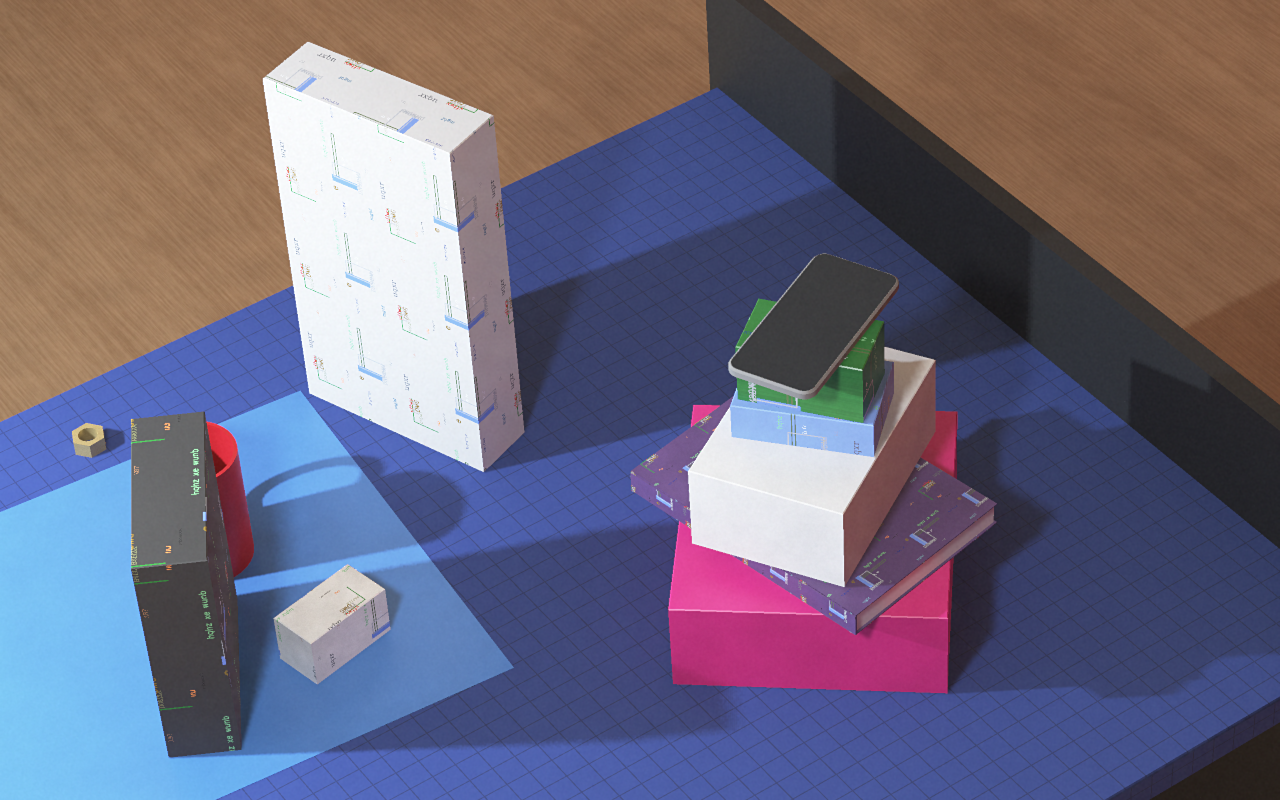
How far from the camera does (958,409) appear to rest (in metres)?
3.083

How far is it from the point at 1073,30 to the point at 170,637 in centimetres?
204.6

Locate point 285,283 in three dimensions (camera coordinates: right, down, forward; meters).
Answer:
(-0.403, -0.132, 4.213)

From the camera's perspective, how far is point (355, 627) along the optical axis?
9.475ft

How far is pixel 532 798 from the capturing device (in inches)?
109.72

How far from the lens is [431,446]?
307.7 cm

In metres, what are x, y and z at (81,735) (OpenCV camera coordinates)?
(-0.430, 0.259, 2.858)

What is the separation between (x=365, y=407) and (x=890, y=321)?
0.455 m

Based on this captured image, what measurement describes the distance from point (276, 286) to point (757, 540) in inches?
59.72

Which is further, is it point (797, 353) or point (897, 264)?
point (897, 264)

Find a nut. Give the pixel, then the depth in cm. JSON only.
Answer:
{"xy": [91, 435], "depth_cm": 310.6}

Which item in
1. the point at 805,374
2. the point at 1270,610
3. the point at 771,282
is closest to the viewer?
the point at 805,374

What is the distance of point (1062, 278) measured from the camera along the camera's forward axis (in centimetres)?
304.8

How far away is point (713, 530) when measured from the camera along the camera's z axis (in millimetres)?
2812

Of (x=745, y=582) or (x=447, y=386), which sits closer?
(x=745, y=582)

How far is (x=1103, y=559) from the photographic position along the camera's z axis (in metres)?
2.944

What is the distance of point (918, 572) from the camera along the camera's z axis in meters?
2.811

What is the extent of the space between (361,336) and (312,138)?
198 mm
